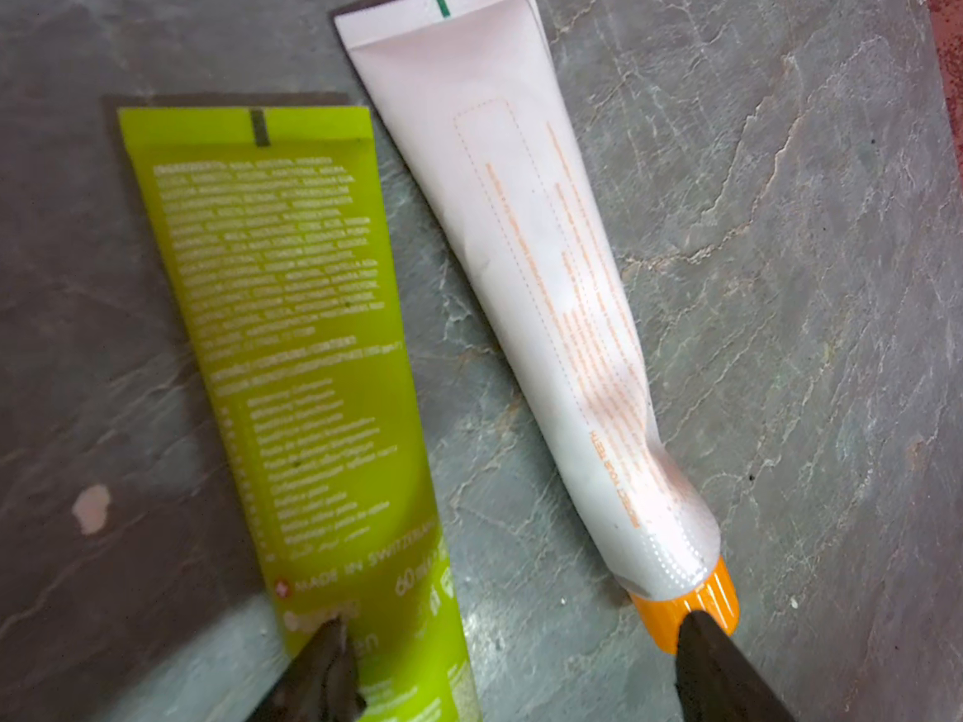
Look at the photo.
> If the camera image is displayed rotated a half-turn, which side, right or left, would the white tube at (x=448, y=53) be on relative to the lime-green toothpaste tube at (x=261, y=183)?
Left
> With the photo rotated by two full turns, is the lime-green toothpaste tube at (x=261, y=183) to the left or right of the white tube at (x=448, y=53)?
Left
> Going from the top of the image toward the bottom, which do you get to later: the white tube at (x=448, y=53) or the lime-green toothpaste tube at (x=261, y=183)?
The lime-green toothpaste tube
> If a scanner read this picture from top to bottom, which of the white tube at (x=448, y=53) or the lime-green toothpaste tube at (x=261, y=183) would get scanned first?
The white tube
